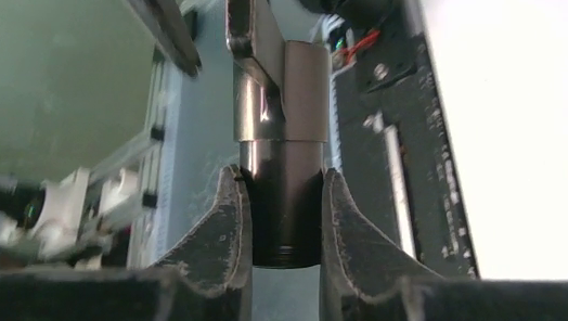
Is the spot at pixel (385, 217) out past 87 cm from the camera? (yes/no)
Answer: no
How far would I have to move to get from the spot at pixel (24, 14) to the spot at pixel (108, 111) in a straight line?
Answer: 46 cm or so.
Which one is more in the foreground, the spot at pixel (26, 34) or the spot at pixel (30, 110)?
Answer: The spot at pixel (26, 34) is closer to the camera.
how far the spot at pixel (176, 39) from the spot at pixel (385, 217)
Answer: I get 34 cm.
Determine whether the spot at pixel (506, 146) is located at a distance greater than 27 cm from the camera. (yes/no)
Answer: yes
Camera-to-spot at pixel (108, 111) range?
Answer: Roughly 166 cm from the viewpoint.
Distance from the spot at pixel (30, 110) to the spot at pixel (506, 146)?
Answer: I'd say 162 cm.
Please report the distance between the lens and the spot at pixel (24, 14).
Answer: 128 cm, roughly.
